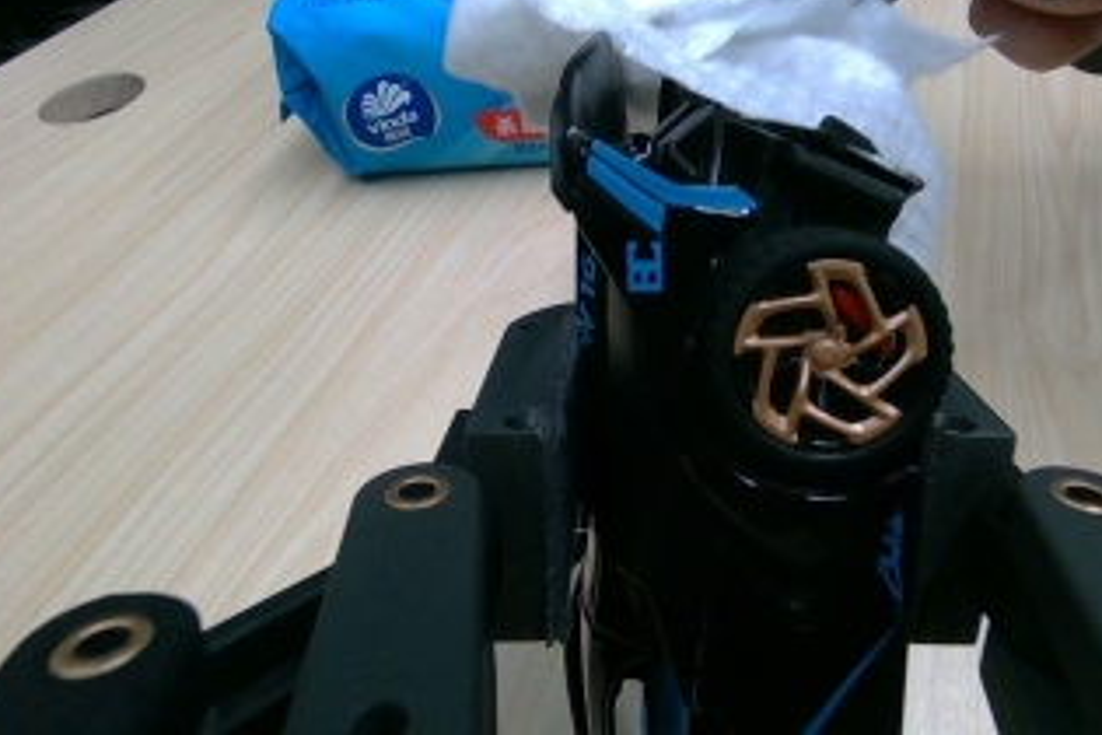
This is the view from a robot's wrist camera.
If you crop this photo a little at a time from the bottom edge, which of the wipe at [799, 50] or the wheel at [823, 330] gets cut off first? the wheel
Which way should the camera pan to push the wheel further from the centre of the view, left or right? left
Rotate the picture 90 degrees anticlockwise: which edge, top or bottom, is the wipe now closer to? top
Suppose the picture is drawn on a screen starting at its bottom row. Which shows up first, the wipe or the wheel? the wheel
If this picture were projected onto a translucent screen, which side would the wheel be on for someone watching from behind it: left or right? left
